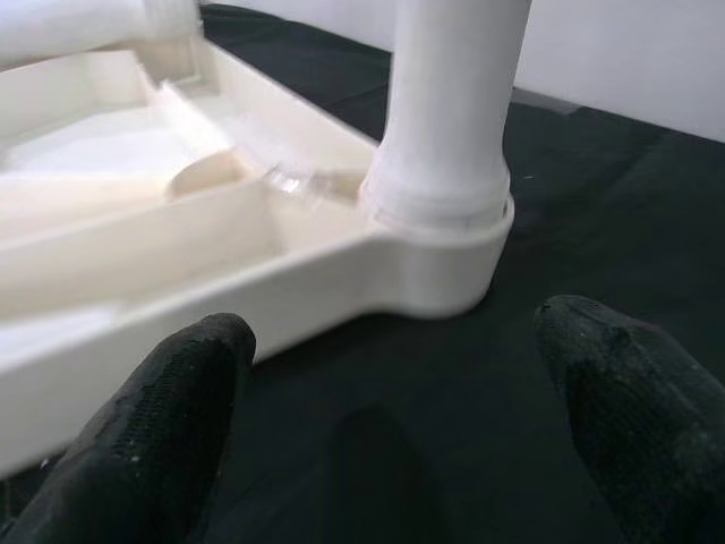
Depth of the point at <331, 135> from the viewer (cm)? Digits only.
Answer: 22.2
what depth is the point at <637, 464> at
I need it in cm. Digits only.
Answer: 6.7
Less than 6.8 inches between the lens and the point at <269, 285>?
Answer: Yep.
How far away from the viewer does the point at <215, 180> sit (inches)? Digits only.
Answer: 6.8
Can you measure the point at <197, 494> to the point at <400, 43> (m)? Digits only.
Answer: 0.121
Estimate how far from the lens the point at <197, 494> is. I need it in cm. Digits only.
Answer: 6.9
